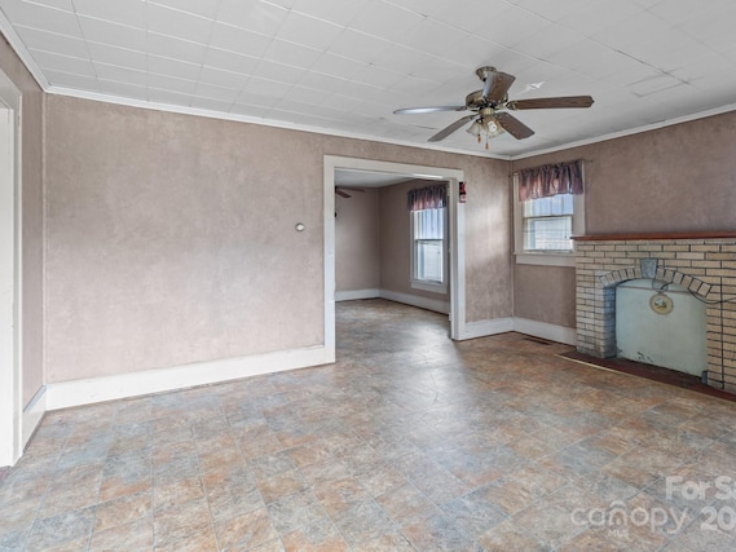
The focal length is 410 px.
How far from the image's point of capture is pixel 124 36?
259 centimetres

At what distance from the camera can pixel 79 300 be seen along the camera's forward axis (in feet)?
11.6

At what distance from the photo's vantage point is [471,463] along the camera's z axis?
2.44 m

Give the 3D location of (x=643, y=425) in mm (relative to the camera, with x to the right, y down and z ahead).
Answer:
(2009, 1093, 2862)

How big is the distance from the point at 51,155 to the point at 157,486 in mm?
2773

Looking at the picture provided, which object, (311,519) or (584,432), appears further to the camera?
(584,432)

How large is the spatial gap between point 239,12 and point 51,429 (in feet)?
10.4

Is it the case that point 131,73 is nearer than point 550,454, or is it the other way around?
point 550,454

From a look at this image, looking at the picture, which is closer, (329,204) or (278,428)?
(278,428)

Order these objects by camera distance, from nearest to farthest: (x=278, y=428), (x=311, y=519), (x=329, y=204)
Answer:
(x=311, y=519) → (x=278, y=428) → (x=329, y=204)

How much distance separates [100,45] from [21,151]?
860 mm

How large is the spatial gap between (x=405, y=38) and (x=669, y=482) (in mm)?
3031

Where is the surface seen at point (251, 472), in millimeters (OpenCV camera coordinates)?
(-685, 1164, 2431)

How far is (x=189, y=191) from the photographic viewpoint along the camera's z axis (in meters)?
3.88

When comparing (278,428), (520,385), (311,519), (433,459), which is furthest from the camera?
(520,385)

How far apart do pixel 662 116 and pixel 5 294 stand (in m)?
5.63

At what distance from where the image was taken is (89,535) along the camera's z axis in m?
1.93

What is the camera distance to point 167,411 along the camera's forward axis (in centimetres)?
336

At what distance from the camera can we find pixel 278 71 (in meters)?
3.08

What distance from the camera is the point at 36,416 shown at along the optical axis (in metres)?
3.12

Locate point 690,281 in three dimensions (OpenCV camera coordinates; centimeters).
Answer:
(312, 5, 379)

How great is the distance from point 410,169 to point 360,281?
497 centimetres

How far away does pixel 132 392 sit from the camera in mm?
3710
